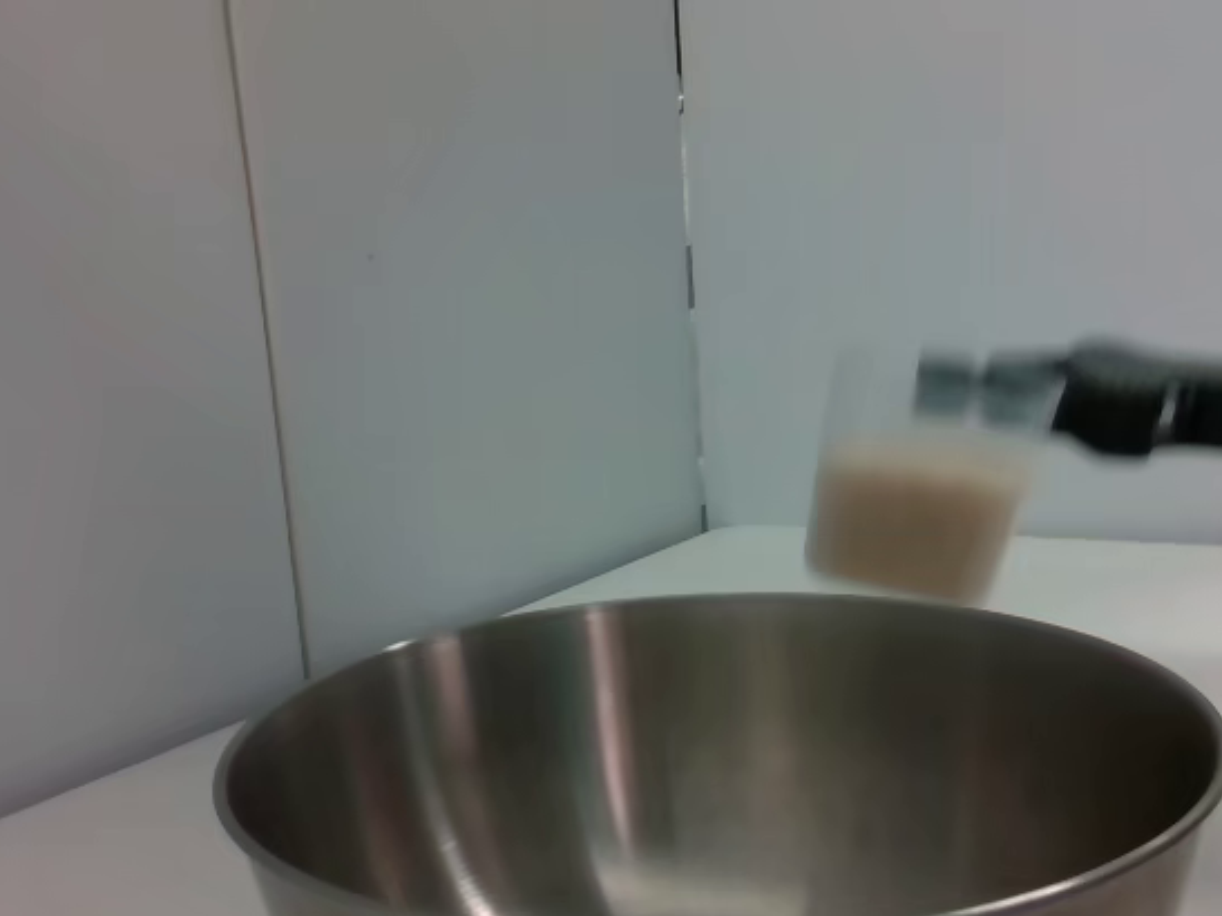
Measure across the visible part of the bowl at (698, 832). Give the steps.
True span ≈ 17.7 cm
Opposite edges: (231, 834), (1196, 834)
Apparent span = 1196 - 231 = 965 px
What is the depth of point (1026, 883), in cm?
34.2
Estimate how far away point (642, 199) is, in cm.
92.7
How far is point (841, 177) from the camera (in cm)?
90.5
